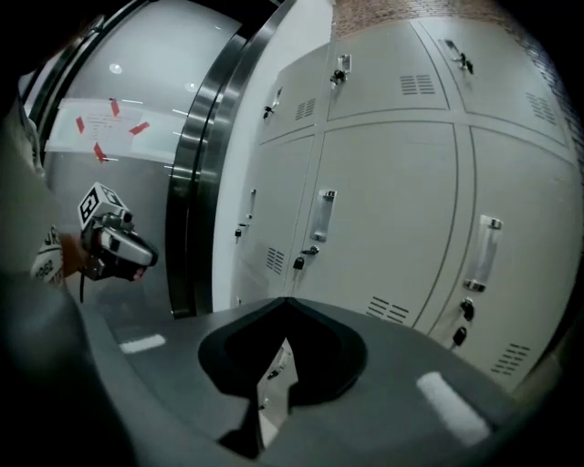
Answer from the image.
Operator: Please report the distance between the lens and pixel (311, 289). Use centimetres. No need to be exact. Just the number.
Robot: 30
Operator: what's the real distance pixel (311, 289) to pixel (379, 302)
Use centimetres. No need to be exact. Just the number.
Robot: 14
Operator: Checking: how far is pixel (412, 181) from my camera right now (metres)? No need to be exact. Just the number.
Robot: 0.17
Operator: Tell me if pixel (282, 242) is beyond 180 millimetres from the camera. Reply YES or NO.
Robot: YES.
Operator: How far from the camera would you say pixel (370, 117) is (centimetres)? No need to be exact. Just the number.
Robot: 20
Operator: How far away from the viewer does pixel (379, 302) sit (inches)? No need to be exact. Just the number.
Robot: 8
